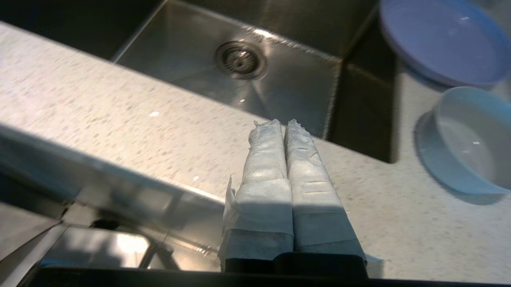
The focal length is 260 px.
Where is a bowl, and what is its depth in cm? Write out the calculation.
Position in the image: (464, 128)
Edges: (462, 87), (462, 192)
Span in pixels = 192 - 87 = 105 px
True span ≈ 11.7 cm
Depth = focal length × true span / span in pixels = 260 × 11.7 / 105 = 29.0 cm
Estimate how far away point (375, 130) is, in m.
0.354
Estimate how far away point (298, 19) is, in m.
0.602
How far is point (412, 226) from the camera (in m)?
0.243
